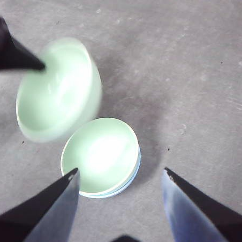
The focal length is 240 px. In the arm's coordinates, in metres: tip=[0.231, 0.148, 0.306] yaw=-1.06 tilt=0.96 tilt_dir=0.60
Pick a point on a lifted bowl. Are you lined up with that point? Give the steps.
Lifted bowl: pixel (58, 91)
Spot straight below the gripper: (139, 240)
Offset right in the image ≈ -0.145 m
Offset up in the image ≈ 0.260 m
Image right, in the arm's axes = (cos(yaw), sin(yaw)) = (cos(-1.06), sin(-1.06)) = (0.489, -0.872)
Image up, in the arm's axes = (-sin(yaw), cos(yaw)) = (0.872, 0.489)
Move = offset right × image right + offset up × image up = -0.145 × (0.489, -0.872) + 0.260 × (0.872, 0.489) = (0.156, 0.254) m
Goal = tip + move = (0.231, 0.148) + (0.156, 0.254) = (0.387, 0.402) m
Distance to move = √(0.156² + 0.254²) = 0.298 m
Lined up (within 0.02 m)? 0.298 ≥ 0.02, so no
